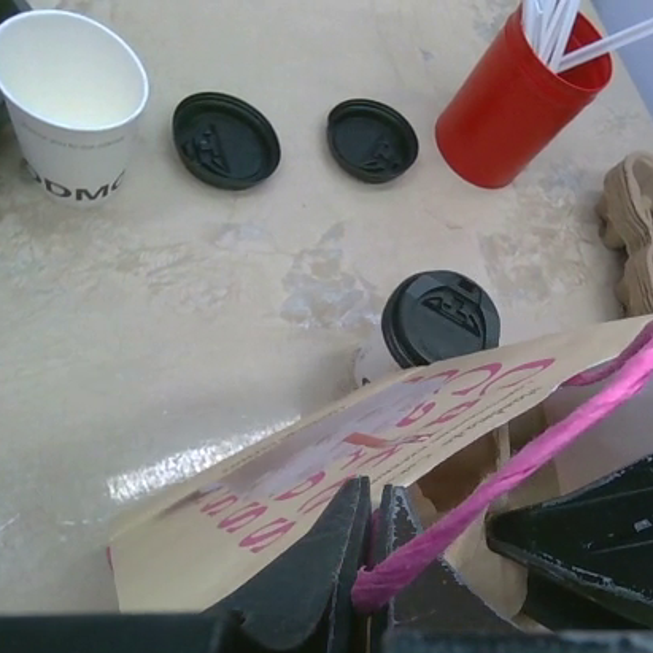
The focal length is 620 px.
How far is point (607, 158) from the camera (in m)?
0.779
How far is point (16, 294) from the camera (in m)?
0.432
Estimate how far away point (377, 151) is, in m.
0.606
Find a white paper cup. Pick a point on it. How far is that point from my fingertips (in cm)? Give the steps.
Where the fingertips would meet: at (374, 488), depth ≈ 14.8 cm
White paper cup: at (72, 83), depth ≈ 39.4 cm
Ahead = object depth - fingertip depth = 39.4 - 14.8 = 24.6 cm
Right of the fingertips ≈ -20.9 cm
Down from the fingertips ≈ -21.9 cm
Distance = √(ahead² + right² + down²) = √(24.6² + (-20.9)² + (-21.9)²) = 39.0 cm
